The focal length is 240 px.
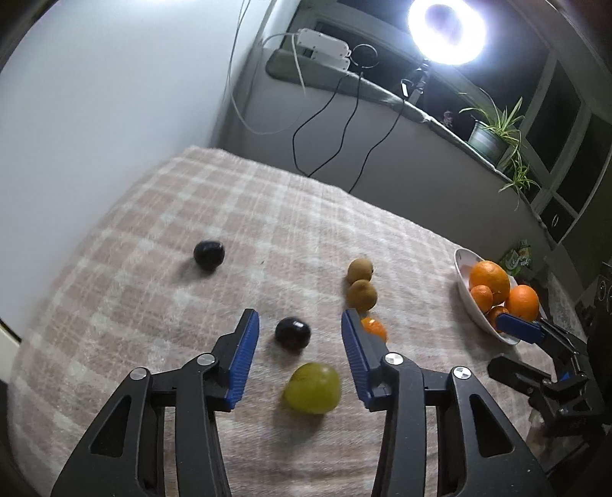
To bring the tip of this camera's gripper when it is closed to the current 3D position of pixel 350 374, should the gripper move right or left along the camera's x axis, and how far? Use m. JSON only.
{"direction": "right", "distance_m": 0.036}

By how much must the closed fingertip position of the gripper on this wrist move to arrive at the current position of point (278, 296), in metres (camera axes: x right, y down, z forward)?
(-0.018, -0.002, 0.052)

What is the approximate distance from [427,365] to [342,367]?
0.093 m

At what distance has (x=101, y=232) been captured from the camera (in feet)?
0.510

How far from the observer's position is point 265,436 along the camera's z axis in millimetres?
105

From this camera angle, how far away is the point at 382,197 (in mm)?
656

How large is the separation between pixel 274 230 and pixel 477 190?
73.4 centimetres

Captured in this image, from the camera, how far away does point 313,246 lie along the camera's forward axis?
0.242 meters

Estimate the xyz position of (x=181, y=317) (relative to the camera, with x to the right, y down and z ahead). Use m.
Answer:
(-0.081, 0.042, 0.140)

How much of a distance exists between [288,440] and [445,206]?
774 mm

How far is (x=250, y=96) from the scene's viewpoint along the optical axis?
1.592 ft

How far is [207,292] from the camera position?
0.162 metres

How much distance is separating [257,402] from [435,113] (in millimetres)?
1540

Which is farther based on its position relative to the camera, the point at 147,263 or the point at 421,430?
the point at 147,263

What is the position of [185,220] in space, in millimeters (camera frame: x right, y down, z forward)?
(-110, -32, 202)

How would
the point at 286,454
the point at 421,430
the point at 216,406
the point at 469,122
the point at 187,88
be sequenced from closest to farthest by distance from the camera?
the point at 421,430 → the point at 216,406 → the point at 286,454 → the point at 187,88 → the point at 469,122

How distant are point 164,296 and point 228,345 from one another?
0.086 meters

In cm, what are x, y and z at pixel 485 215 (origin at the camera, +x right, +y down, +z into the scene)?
(67.0, -14.3, 65.7)

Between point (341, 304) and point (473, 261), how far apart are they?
0.286 meters

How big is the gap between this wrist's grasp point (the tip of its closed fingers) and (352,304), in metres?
0.084

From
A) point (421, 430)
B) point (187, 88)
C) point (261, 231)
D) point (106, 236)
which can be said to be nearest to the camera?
point (421, 430)

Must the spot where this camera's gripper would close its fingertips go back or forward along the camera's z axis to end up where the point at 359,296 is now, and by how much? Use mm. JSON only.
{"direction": "forward", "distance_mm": 66}

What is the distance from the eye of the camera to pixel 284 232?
0.241 metres

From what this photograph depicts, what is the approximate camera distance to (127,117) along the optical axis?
16.1 cm

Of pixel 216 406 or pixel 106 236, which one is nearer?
pixel 216 406

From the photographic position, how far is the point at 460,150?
526mm

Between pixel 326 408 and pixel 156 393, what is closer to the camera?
pixel 156 393
